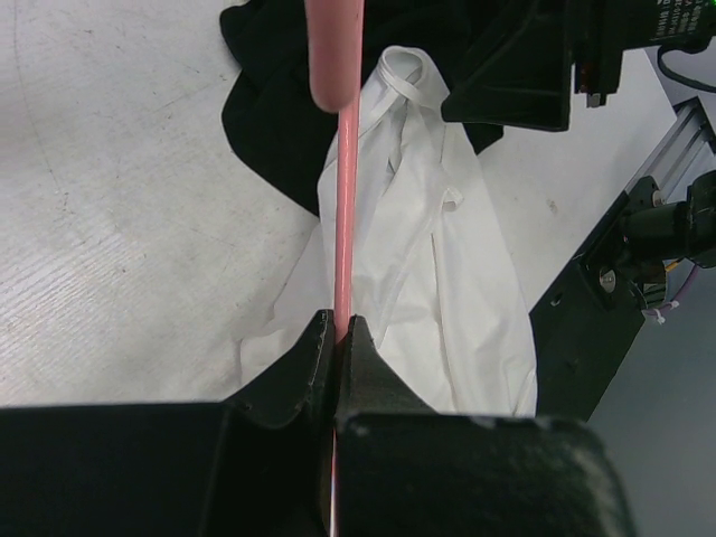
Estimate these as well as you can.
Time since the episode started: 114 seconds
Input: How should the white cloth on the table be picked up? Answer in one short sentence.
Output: Pinch a fold of the fabric and lift it gently.
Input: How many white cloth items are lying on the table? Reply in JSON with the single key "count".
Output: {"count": 1}
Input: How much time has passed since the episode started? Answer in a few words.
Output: 114 seconds
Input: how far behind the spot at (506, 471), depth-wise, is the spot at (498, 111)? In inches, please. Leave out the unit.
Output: 9.6
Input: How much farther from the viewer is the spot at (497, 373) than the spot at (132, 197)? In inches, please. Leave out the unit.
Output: 3.1
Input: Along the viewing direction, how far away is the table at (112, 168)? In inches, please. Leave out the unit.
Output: 10.4
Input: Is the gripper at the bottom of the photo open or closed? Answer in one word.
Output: Closed
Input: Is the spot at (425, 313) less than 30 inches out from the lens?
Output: Yes
